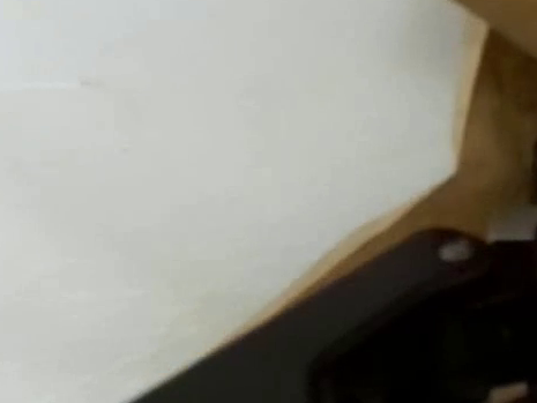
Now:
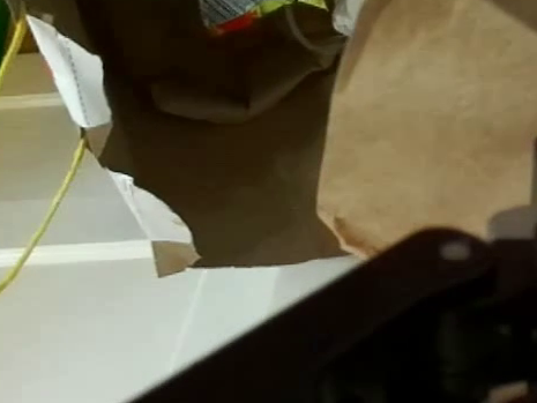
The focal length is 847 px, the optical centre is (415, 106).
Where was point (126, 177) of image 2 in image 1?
out of view
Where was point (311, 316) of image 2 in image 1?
on the gripper
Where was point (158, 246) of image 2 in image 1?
out of view
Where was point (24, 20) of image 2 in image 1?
out of view
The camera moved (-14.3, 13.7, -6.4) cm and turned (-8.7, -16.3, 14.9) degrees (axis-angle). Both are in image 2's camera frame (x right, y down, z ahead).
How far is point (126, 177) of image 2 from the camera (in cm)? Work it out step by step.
Match in image 1: out of view, so can't triangulate
Depth ≈ 43.2 cm
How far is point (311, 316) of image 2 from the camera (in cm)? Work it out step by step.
Match in image 1: it moves with the camera, so can't triangulate
Depth ≈ 10.5 cm
